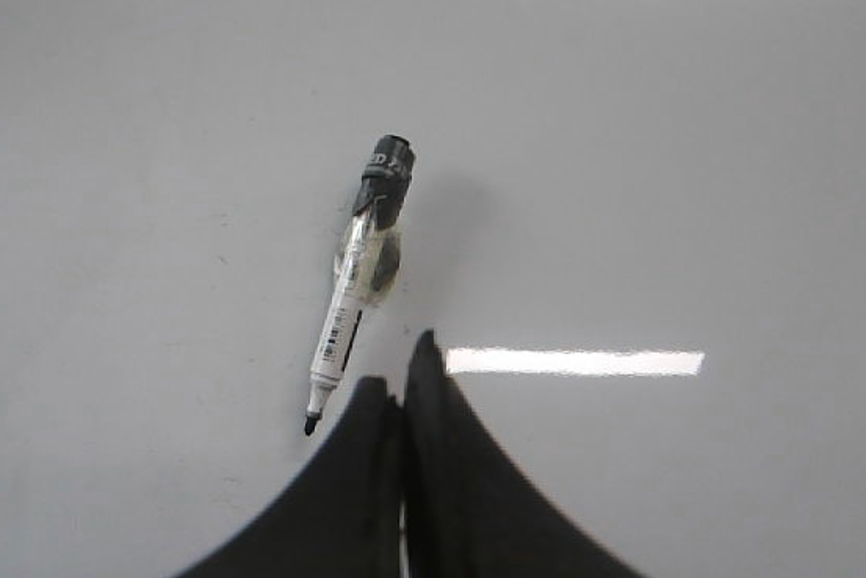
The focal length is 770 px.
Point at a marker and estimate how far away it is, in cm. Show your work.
Position in the image: (353, 290)
Edge pixels: (305, 429), (399, 138)
Size in pixels = √((399 − 305)² + (429 − 138)²) = 306 px
Actual size ≈ 13.6 cm
Depth = focal length × actual size / size in pixels = 770 × 13.6 / 306 = 34.2 cm
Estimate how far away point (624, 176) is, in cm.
37.5
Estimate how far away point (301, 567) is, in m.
0.064
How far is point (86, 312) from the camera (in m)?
0.360
